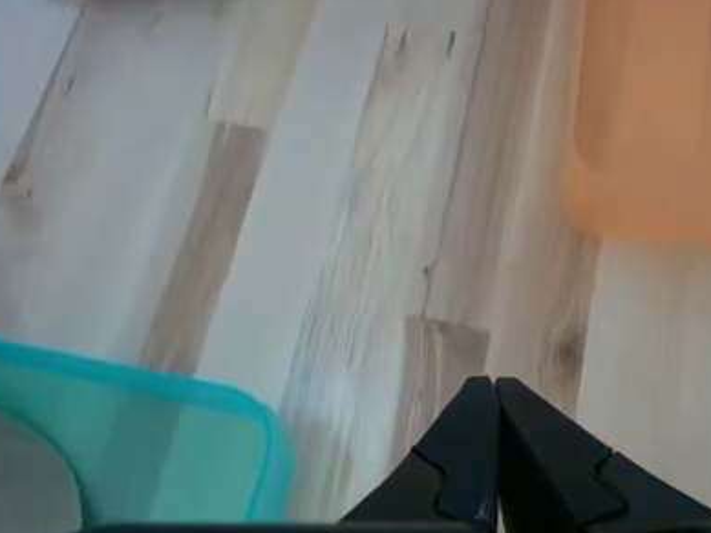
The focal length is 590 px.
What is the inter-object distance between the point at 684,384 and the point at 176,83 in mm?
305

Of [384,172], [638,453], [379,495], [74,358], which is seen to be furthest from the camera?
[384,172]

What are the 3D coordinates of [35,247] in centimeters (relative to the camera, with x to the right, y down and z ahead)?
(-15.8, -0.9, 32.4)

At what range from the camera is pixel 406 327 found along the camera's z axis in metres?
0.279

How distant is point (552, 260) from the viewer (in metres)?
0.278

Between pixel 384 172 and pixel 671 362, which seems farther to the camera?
pixel 384 172

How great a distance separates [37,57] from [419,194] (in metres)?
0.232

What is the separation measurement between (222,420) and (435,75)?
0.681 ft

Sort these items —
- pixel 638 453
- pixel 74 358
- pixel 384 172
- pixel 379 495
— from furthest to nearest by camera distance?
pixel 384 172 > pixel 74 358 > pixel 638 453 > pixel 379 495

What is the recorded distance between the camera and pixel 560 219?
0.284 m

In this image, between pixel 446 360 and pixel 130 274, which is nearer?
pixel 446 360

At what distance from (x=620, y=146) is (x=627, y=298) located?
82 mm

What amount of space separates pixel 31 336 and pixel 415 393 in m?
0.187

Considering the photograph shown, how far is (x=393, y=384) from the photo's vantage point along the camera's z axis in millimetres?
271

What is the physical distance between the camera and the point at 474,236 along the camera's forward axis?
0.289 meters

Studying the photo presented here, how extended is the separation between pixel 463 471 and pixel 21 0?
0.415 metres

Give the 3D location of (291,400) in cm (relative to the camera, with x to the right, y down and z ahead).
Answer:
(-2.8, 6.2, 27.6)

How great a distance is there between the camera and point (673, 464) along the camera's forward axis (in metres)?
0.238

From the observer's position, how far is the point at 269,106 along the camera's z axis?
332mm

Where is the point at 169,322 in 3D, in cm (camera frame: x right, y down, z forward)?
(-8.8, 2.7, 29.9)

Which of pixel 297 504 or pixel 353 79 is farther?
pixel 353 79

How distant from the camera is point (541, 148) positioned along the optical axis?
299mm

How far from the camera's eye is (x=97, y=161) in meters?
0.336
